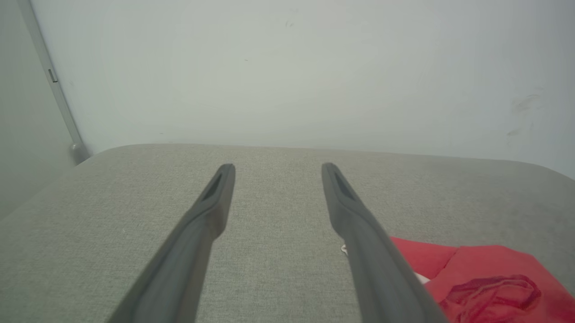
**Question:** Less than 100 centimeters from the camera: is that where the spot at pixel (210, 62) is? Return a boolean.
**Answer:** true

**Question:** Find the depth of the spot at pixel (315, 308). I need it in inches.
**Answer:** 7.9 inches

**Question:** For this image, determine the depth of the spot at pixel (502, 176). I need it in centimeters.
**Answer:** 43.6 centimeters

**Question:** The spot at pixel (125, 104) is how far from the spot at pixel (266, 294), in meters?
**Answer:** 0.700 meters

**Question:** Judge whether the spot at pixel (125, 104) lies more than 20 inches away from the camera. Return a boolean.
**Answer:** true

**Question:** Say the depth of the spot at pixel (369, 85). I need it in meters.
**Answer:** 0.611 meters

